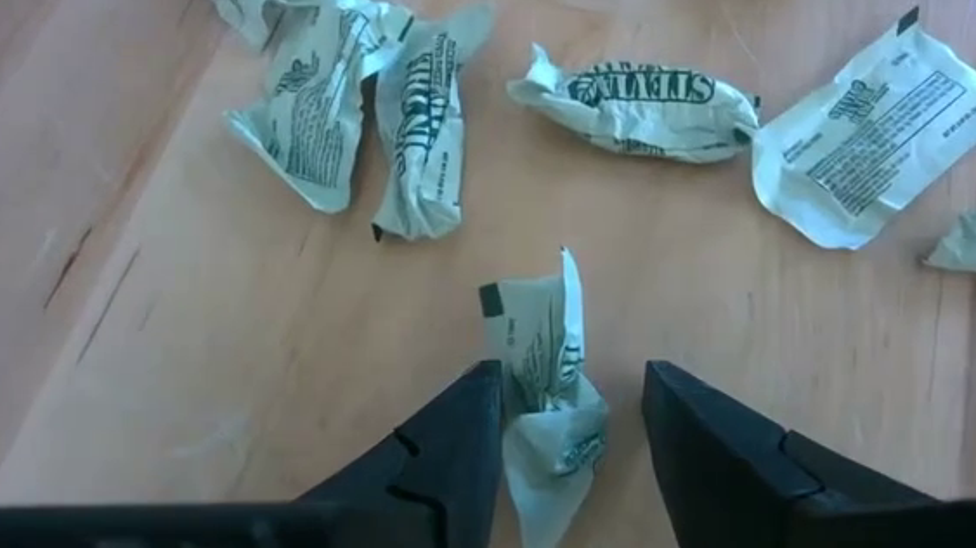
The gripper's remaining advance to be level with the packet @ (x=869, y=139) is 3.0 cm.
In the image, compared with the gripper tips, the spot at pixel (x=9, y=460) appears lower.
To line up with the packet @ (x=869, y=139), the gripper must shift right.
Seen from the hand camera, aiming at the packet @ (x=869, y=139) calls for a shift up.
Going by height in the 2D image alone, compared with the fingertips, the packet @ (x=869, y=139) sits higher.
